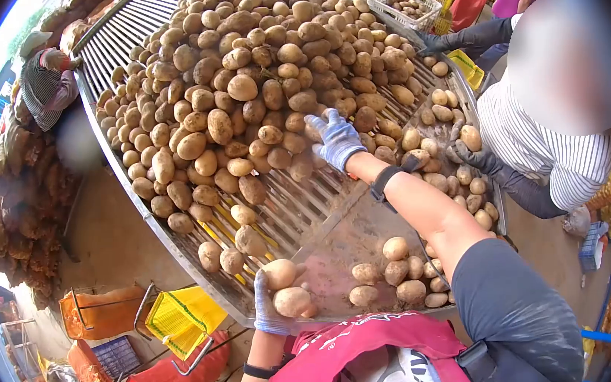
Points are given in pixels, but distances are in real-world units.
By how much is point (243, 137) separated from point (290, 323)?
430 millimetres

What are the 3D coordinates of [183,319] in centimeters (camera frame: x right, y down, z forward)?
(-47.6, 49.2, 69.0)

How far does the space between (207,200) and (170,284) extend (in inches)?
48.15

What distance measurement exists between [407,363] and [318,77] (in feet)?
1.85

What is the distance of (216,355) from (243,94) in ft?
4.48

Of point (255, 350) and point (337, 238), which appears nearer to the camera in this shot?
point (255, 350)

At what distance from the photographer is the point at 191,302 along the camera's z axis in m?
0.64

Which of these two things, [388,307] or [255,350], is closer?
[255,350]

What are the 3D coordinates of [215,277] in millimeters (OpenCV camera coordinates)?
(-229, 217, 518)

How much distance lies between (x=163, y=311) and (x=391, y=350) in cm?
82.0

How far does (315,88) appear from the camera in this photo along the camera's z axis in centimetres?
51.9

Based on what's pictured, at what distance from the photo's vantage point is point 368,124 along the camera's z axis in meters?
0.54

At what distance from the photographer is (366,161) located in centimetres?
39.5

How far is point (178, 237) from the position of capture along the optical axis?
536mm

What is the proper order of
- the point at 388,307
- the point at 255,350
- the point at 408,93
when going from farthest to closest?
the point at 408,93, the point at 388,307, the point at 255,350

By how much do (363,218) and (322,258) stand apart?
0.14 metres

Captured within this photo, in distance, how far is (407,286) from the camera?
46.6 centimetres

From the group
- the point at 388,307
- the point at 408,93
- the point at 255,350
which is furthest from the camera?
the point at 408,93

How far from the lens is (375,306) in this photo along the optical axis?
0.50 meters

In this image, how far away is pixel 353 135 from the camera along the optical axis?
45.0 cm

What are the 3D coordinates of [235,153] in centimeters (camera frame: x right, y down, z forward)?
(-16.0, -8.7, 50.4)

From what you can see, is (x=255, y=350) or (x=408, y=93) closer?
(x=255, y=350)

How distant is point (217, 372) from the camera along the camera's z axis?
3.266 feet
